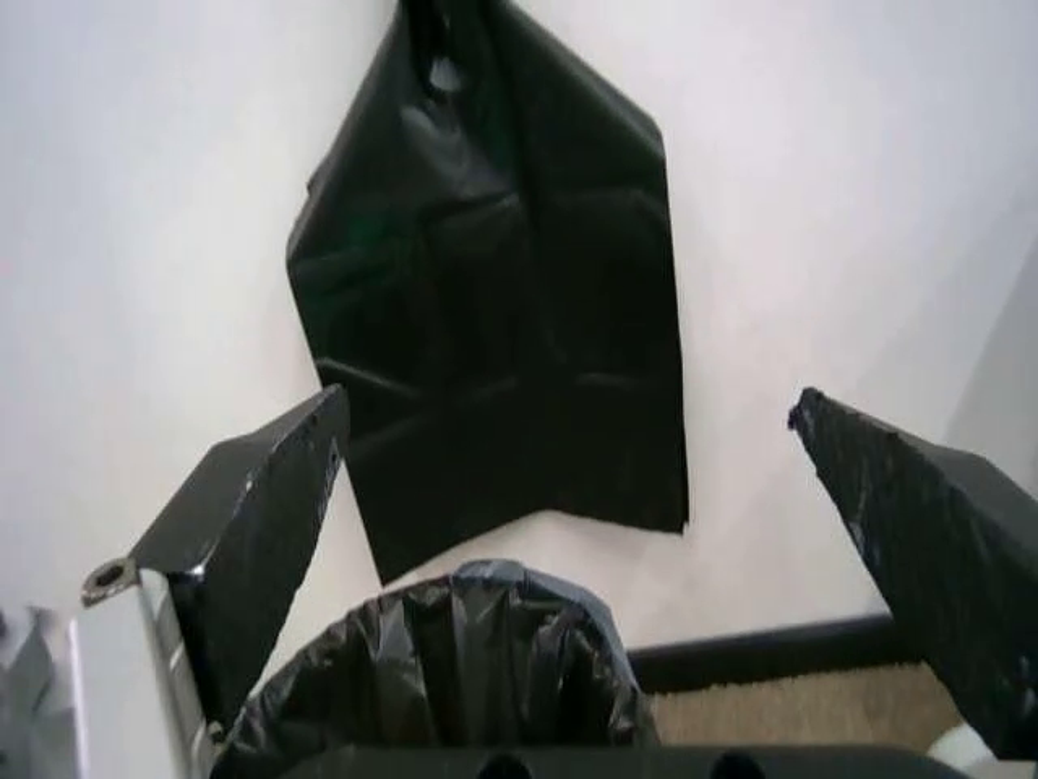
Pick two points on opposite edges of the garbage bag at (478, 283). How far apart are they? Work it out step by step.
True span ≈ 29.4 cm
Edge pixels: (295, 299), (672, 267)
Apparent span = √((672 − 295)² + (299 − 267)²) = 378 px
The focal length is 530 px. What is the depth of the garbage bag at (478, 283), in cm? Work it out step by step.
Distance from the camera = focal length × true span ÷ apparent span = 530 × 29.4 ÷ 378 = 41.2 cm
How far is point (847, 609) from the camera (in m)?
0.554
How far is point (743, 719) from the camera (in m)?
0.550
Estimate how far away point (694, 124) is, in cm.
40.3
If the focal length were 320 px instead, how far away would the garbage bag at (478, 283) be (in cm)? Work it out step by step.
Distance from the camera = focal length × true span ÷ apparent span = 320 × 29.4 ÷ 378 = 24.9 cm
